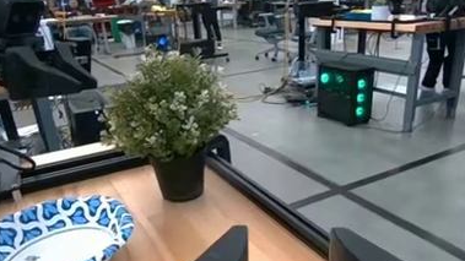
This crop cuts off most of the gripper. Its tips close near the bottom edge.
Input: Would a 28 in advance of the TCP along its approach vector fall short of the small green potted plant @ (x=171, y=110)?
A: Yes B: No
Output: B
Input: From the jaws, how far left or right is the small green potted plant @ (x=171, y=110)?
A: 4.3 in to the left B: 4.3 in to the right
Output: A
